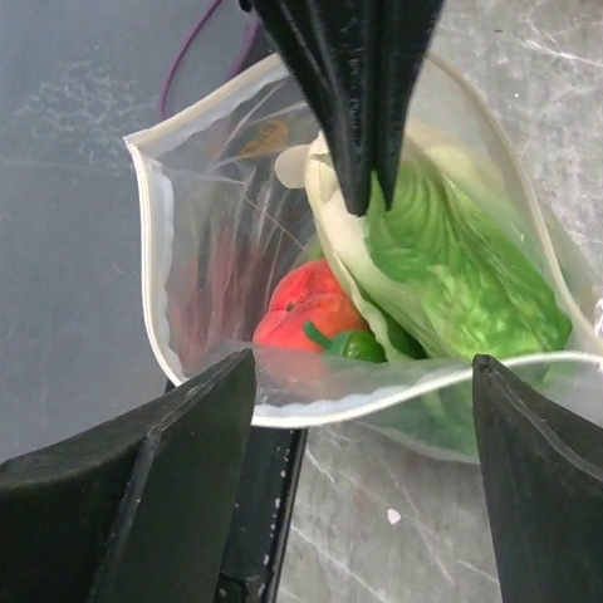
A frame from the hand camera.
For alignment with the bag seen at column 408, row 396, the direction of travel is right.
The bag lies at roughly 167 millimeters from the camera.
